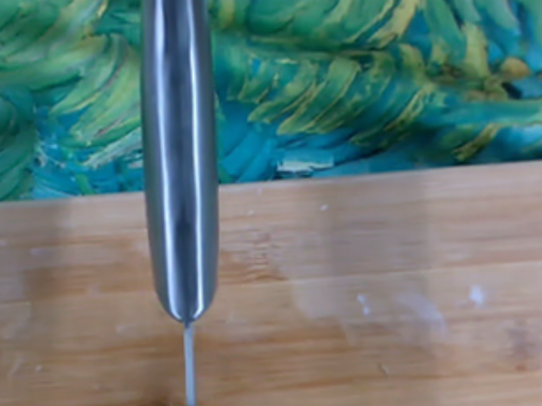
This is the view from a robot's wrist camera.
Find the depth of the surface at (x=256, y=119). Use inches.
12.8

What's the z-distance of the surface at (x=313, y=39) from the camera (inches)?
13.4

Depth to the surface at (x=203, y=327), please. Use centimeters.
30.2

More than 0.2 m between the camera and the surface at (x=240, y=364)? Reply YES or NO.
YES

